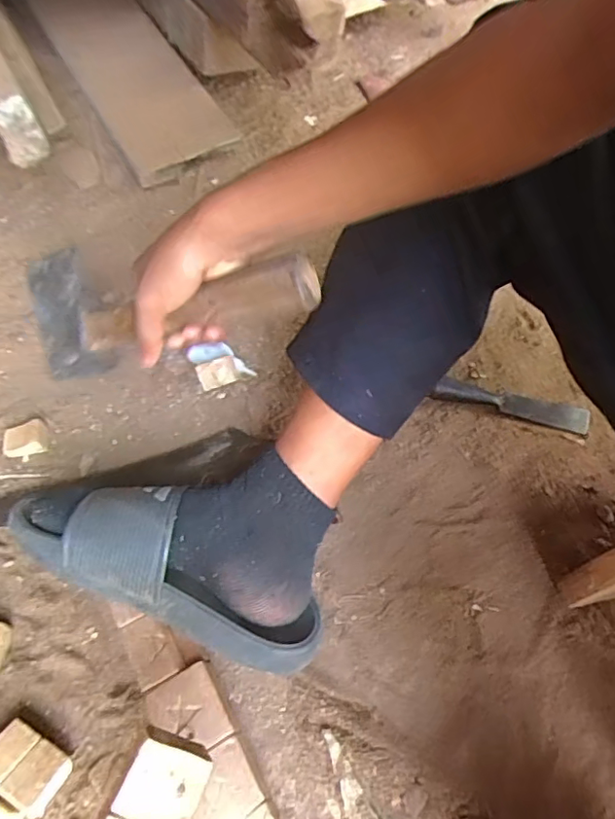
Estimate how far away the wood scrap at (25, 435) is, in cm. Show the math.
Opposite edges: (2, 438), (49, 438)
Real size across the line of sight ~ 4.8 cm
Apparent size = 49 - 2 = 47 px
Focal length ~ 550 px
Depth = focal length * real size / apparent size = 550 * 4.8 / 47 = 56.2 cm
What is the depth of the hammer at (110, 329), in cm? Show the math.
Opposite edges: (37, 324), (306, 257)
Real size across the line of sight ~ 20.7 cm
Apparent size = sqrt((306 - 37)**2 + (324 - 257)**2) = 277 px
Depth = focal length * real size / apparent size = 550 * 20.7 / 277 = 41.1 cm
